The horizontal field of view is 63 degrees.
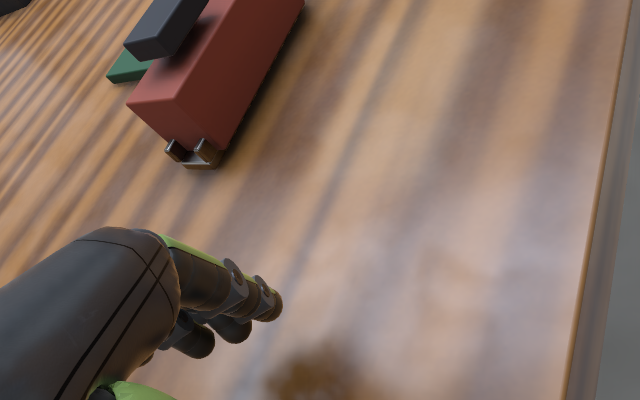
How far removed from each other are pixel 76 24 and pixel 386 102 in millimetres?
569

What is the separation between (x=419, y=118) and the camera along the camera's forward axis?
274mm

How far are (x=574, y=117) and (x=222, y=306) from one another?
0.168m

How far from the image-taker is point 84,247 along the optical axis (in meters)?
0.119

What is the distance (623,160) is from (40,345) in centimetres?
25.3

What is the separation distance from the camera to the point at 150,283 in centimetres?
11.9

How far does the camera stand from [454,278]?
0.213 m

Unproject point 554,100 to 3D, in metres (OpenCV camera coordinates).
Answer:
(0.107, -0.045, 0.237)

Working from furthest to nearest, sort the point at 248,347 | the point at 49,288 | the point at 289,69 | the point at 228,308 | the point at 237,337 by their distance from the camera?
1. the point at 289,69
2. the point at 248,347
3. the point at 237,337
4. the point at 228,308
5. the point at 49,288

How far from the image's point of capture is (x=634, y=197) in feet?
3.493

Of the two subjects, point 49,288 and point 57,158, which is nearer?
point 49,288

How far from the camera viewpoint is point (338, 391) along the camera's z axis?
21.1cm

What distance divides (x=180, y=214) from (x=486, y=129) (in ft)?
0.637

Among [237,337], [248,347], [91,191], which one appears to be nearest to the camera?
[237,337]

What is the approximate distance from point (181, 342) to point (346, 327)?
0.069 m

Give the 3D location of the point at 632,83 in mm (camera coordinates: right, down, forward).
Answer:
(156, -58, 260)

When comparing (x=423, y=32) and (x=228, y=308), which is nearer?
(x=228, y=308)

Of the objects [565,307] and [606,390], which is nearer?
[565,307]

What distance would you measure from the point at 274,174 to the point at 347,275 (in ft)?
0.306

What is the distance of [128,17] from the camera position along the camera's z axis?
0.603m

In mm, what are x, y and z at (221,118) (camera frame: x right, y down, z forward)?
(-62, -51, 329)

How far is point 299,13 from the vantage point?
0.400m

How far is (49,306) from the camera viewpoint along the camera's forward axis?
9.4 cm
